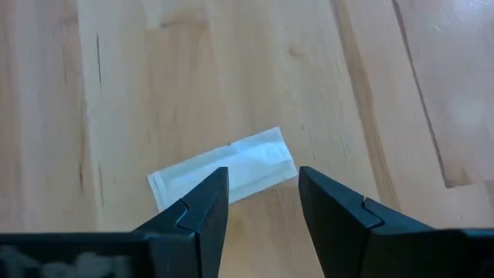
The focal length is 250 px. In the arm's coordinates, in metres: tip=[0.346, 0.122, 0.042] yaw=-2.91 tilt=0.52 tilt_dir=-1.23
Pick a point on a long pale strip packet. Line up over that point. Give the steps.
Long pale strip packet: at (251, 162)
Where the gripper would land: (267, 179)
Offset right in the picture: about -0.011 m
Offset up in the picture: about 0.011 m
Picture right, in the arm's axes = (cos(yaw), sin(yaw)) = (cos(-2.91), sin(-2.91)) = (-0.973, -0.230)
Picture up, in the arm's axes = (-sin(yaw), cos(yaw)) = (0.230, -0.973)
Move = offset right * picture right + offset up * picture up = -0.011 * (-0.973, -0.230) + 0.011 * (0.230, -0.973) = (0.013, -0.008) m
Target = tip + move = (0.346, 0.122) + (0.013, -0.008) = (0.359, 0.114) m
Length of the move = sqrt(0.013^2 + (-0.008)^2) = 0.015 m
Already lined up (within 0.02 m)? 0.015 < 0.02, so yes
